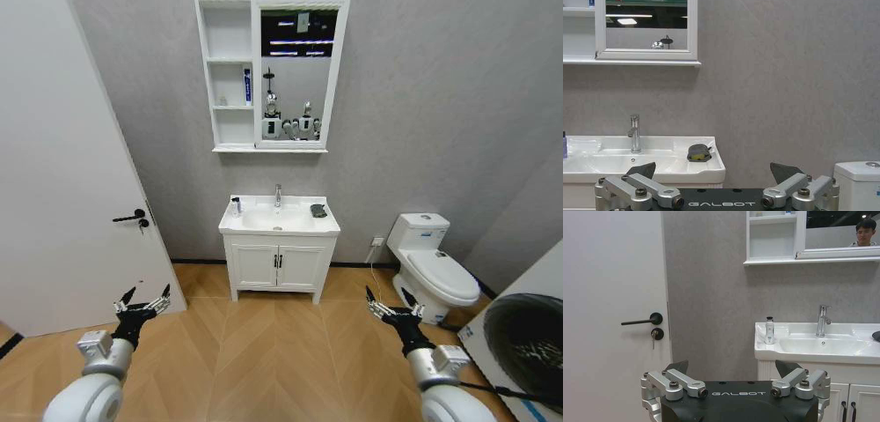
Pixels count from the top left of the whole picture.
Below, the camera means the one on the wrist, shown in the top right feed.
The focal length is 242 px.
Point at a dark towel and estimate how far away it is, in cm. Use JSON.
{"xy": [699, 153], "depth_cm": 106.7}
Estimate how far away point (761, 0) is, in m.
1.233
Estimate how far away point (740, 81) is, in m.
1.275
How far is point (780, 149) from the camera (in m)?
1.323
